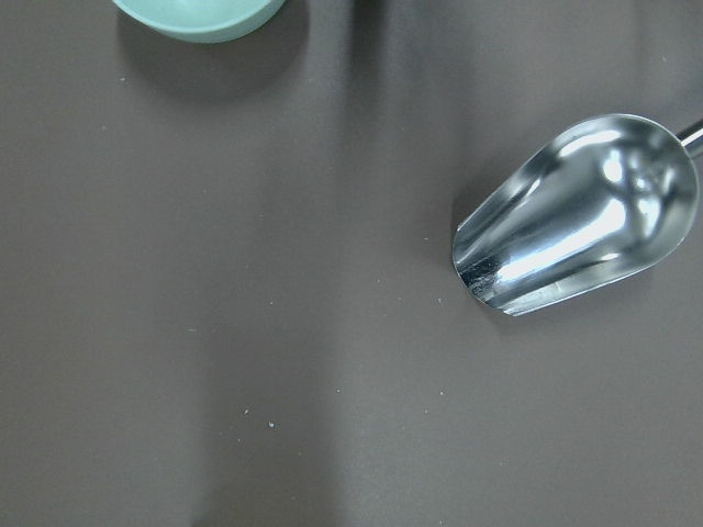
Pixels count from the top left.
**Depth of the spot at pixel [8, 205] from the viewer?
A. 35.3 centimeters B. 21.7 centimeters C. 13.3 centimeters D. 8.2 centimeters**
A. 35.3 centimeters

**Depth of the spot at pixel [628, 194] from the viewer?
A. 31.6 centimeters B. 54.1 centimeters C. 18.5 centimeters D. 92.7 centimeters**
A. 31.6 centimeters

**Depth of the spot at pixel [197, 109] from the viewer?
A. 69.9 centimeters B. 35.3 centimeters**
B. 35.3 centimeters

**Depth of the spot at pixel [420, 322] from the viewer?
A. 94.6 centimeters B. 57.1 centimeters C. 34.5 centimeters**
C. 34.5 centimeters

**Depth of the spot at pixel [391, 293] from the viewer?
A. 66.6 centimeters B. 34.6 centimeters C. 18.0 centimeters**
B. 34.6 centimeters

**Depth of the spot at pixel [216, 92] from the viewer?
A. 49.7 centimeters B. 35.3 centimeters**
B. 35.3 centimeters

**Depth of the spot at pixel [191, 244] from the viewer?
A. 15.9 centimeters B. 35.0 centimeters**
B. 35.0 centimeters

